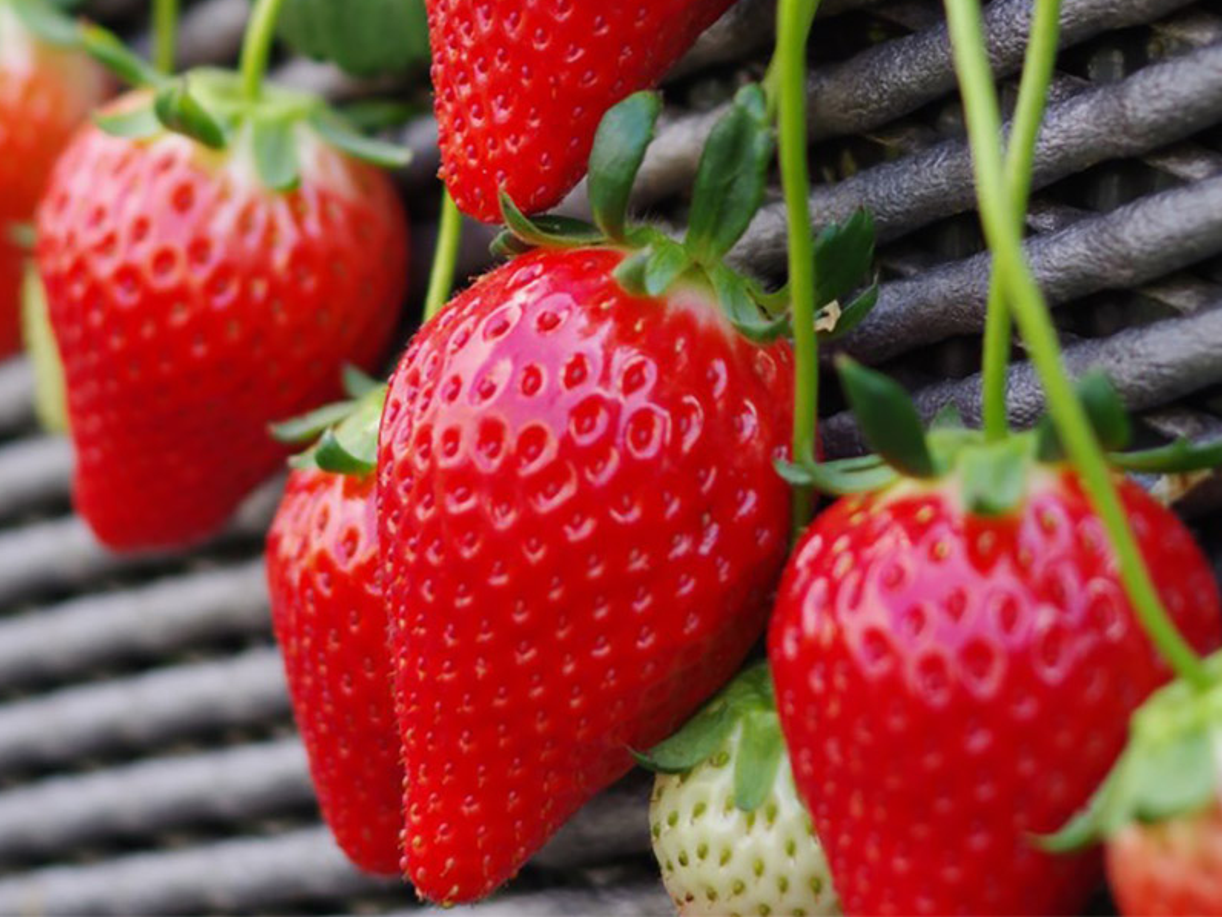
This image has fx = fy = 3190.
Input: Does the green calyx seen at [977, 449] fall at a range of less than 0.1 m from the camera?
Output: nope
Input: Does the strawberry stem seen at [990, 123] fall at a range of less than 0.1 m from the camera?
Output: nope
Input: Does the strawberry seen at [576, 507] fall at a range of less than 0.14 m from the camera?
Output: nope
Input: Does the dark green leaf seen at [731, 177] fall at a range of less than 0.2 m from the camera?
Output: nope
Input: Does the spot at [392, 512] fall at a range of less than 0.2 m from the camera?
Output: nope
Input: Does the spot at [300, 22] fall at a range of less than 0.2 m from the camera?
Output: nope
